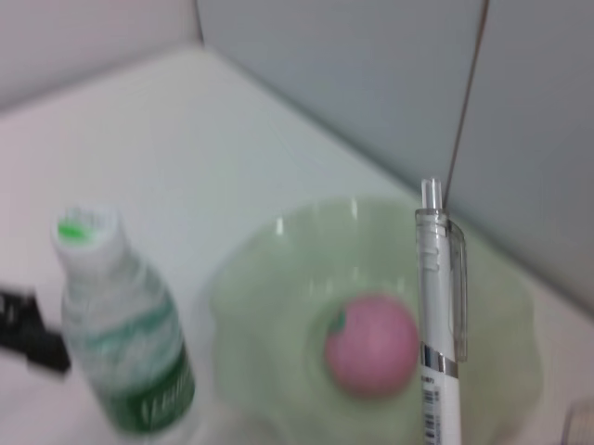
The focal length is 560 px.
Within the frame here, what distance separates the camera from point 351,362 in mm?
367

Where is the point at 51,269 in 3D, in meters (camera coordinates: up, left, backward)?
(-0.039, 0.218, -0.491)

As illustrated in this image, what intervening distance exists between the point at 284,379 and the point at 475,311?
14.7cm

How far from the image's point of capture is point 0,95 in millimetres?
669

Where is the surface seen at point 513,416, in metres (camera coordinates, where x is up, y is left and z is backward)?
(-0.121, -0.132, -0.357)

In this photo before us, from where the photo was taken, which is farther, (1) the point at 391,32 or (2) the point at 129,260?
(1) the point at 391,32

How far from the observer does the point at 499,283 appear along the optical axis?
0.403m

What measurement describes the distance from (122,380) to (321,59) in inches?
15.31

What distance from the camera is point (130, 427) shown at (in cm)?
34.0

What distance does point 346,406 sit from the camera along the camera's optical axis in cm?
38.9

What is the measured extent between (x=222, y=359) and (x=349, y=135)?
0.320 m

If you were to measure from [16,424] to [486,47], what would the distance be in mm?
428

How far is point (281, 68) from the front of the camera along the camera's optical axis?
2.112 ft

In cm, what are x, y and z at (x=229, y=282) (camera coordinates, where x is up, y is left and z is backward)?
(-4.2, 5.3, -40.8)

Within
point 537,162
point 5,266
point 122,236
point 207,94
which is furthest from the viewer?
point 207,94

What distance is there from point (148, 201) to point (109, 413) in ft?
0.842

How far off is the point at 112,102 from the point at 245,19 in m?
0.187

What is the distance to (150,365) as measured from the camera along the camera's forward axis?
31.0cm

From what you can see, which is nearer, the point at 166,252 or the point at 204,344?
the point at 204,344

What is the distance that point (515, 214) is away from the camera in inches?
18.61

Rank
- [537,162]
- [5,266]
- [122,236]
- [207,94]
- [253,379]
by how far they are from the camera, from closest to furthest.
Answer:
[122,236]
[253,379]
[537,162]
[5,266]
[207,94]

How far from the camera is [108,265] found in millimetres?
270

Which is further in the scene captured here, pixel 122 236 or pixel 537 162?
pixel 537 162
